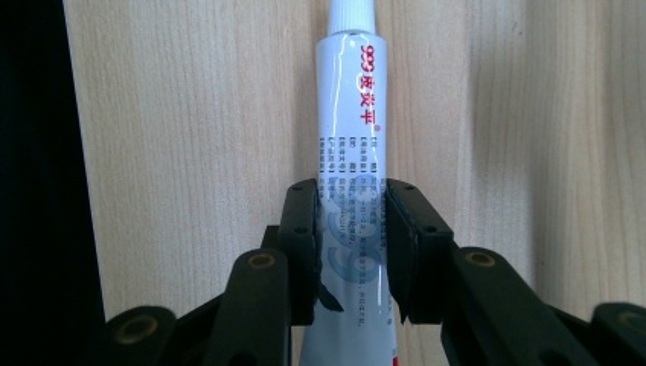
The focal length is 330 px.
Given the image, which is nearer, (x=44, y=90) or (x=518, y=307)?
(x=518, y=307)

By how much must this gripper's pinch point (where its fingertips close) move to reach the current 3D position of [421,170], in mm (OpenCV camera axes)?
(26, -11, 4)

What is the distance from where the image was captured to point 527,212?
0.386ft

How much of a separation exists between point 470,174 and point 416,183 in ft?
0.063

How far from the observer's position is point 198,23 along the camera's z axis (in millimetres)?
113

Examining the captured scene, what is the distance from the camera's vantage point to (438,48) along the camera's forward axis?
0.113 metres

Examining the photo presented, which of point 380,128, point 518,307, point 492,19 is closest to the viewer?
point 518,307

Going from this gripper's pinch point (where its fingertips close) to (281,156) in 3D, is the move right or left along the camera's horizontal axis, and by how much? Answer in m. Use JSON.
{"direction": "left", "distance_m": 0.023}

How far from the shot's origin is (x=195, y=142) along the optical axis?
0.116 meters

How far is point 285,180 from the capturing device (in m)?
0.117

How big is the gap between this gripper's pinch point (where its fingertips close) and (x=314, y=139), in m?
0.025

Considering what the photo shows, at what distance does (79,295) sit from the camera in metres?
0.123

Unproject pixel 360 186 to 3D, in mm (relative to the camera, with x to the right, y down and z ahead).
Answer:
(10, 1, 87)

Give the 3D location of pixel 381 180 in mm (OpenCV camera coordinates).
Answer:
(16, -1, 88)

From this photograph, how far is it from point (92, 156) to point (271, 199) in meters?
0.066

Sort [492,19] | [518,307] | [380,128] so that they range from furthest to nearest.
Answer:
[492,19]
[380,128]
[518,307]

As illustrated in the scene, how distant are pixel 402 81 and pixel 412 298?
73 millimetres

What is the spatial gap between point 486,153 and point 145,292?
0.133 meters

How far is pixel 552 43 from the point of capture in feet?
0.369

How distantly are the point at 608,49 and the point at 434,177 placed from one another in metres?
0.073

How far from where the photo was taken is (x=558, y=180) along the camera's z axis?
0.382ft

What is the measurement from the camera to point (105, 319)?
4.84 inches

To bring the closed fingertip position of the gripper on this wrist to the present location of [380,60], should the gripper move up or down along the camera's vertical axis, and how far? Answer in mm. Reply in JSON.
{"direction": "up", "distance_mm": 38}

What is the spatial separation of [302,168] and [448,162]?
0.051m

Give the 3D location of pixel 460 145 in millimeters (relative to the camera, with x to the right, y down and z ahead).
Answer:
(49, -13, 116)

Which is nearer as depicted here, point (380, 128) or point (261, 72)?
point (380, 128)

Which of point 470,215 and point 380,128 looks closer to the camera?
point 380,128
